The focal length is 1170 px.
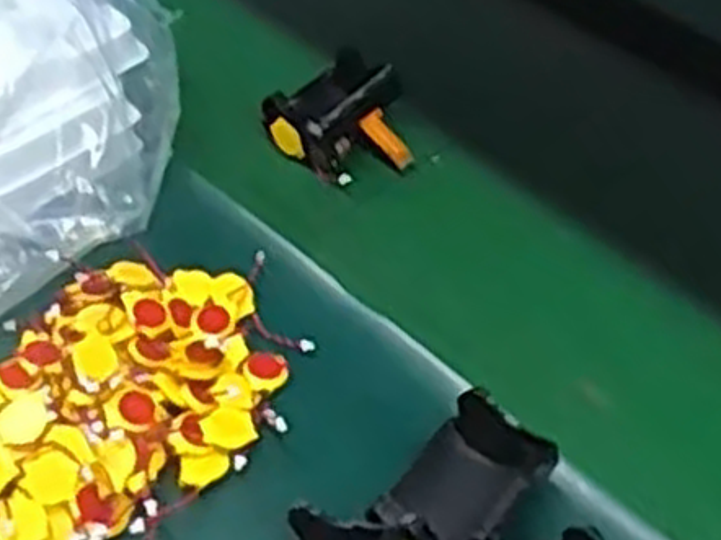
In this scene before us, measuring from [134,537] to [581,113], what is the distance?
1.745 feet

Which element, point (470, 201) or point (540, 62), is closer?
point (470, 201)

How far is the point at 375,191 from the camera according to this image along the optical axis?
633 mm

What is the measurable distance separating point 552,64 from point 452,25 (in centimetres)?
8.5

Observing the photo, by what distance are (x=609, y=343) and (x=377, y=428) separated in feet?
0.429

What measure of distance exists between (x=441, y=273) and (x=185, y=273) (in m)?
0.136

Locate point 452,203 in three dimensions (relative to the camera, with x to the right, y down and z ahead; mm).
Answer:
(49, -36, 629)

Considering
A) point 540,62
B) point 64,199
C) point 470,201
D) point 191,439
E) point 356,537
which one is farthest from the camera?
point 540,62

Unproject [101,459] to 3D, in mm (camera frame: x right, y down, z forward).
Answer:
(-104, 75, 482)

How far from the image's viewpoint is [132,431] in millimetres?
496

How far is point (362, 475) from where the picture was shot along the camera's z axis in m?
0.501

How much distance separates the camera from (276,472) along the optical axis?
1.644 feet

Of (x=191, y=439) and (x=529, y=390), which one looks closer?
(x=191, y=439)

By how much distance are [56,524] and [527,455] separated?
19.0 centimetres

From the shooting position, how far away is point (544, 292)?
0.597m

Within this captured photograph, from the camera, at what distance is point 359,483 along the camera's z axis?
0.498 meters

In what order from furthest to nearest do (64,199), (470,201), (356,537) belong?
(470,201)
(64,199)
(356,537)

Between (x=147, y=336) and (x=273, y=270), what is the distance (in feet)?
0.238

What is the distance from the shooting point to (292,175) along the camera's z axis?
643 millimetres

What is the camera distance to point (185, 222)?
1.929ft

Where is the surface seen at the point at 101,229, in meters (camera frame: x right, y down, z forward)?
(-0.125, -0.020, 0.564)

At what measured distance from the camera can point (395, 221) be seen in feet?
2.057

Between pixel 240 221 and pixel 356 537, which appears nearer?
pixel 356 537
